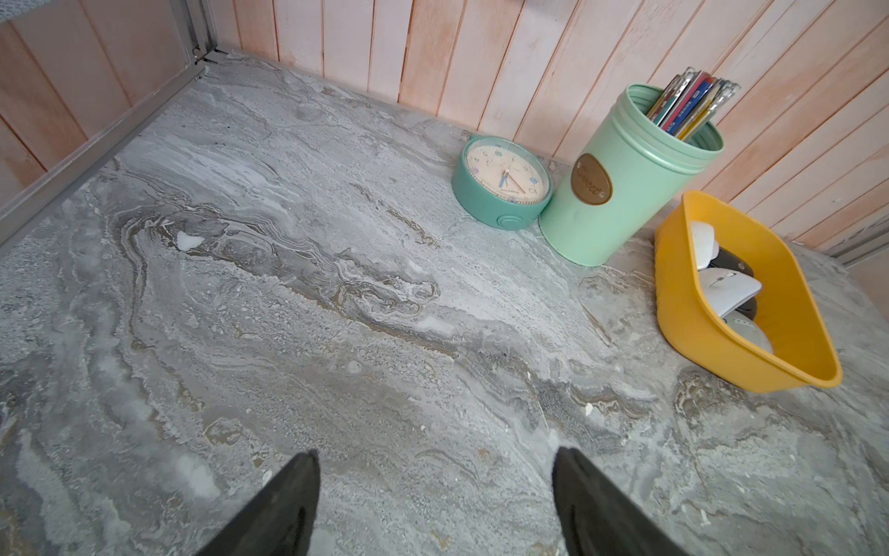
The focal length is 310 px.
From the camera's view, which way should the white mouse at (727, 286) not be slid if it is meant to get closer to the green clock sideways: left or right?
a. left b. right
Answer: b. right
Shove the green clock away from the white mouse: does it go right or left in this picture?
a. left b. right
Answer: a. left
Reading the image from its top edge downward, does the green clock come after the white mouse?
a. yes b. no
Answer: b. no
